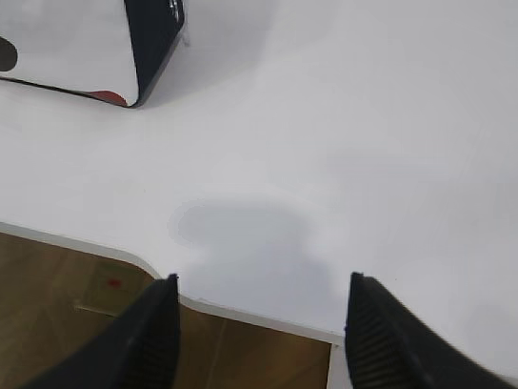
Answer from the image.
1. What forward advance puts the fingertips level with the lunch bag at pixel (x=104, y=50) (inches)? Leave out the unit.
11.8
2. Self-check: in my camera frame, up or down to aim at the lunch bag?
up
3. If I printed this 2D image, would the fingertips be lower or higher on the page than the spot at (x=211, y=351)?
higher
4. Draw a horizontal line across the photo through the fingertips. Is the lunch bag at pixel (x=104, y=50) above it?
yes
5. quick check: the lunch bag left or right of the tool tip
left
